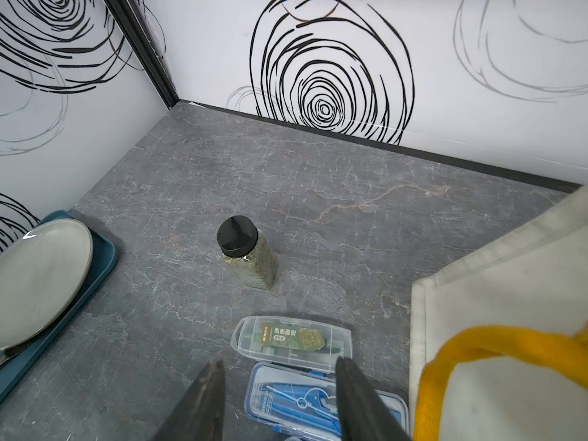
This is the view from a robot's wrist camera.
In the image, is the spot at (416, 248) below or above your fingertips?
above

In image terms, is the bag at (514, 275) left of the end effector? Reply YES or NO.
NO

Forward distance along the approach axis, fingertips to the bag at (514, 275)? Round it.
7cm

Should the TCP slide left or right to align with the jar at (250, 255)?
left

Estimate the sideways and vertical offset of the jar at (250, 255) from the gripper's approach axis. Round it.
left by 3cm and down by 6cm

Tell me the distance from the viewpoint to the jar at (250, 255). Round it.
27cm

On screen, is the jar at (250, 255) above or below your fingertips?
above

